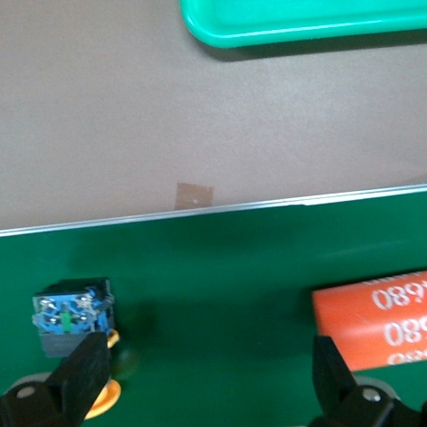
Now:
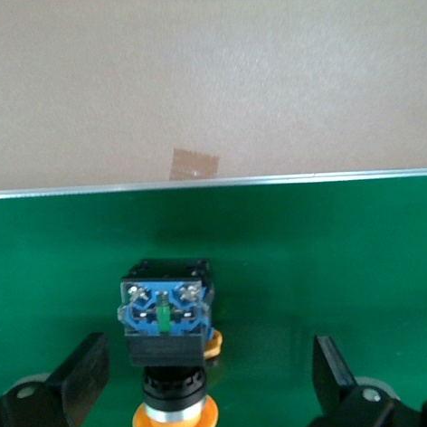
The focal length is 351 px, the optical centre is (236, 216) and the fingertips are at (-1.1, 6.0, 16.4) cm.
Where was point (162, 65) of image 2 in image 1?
[165, 119]
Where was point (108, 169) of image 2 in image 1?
[125, 202]
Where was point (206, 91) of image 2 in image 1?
[200, 136]
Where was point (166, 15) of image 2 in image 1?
[166, 81]
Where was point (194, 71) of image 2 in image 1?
[190, 122]
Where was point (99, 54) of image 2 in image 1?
[115, 113]
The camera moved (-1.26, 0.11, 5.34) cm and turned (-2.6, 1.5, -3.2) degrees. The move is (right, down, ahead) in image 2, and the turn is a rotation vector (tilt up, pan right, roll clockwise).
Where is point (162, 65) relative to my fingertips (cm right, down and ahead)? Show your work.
Match in image 1: (165, 119)
Lens distortion: small
Without the rotation = (165, 119) rotated by (2.6, -1.5, 3.2) degrees = (160, 97)
Shift in y = 97 - 65 = 32 px
Pixels from centre = 97 - 216 = -119 px
Depth = (focal length * move down - pixels from centre * move ahead) / shift = (351 * 0.11 - (-119) * 5.34) / 32 = (38.61 - (-635.46)) / 32 = 674.07 / 32 = 21.1 cm
Right of the camera = (x - centre x) * depth / focal length = (162 - 236) * 21.1 / 351 = -4.4 cm
Down from the camera = (y - centre y) * depth / focal length = (65 - 216) * 21.1 / 351 = -9.1 cm
Offset = (right, down, depth) - fingertips = (-4.4, -9.1, 21.1) - (-1.1, 6.0, 16.4) = (-3.3, -15.1, 4.7) cm
Between the fingers? no
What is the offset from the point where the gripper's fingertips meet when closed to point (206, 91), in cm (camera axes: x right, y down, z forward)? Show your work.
Match in image 1: (200, 136)
Lens distortion: small
Without the rotation = (200, 136) rotated by (2.6, -1.5, 3.2) degrees = (195, 117)
Shift in y = 117 - 91 = 26 px
Pixels from centre = 117 - 216 = -99 px
Depth = (focal length * move down - pixels from centre * move ahead) / shift = (351 * 0.11 - (-99) * 5.34) / 26 = (38.61 - (-528.66)) / 26 = 567.27 / 26 = 21.8 cm
Right of the camera = (x - centre x) * depth / focal length = (206 - 236) * 21.8 / 351 = -1.9 cm
Down from the camera = (y - centre y) * depth / focal length = (91 - 216) * 21.8 / 351 = -7.8 cm
Offset = (right, down, depth) - fingertips = (-1.9, -7.8, 21.8) - (-1.1, 6.0, 16.4) = (-0.8, -13.8, 5.4) cm
Between the fingers? no
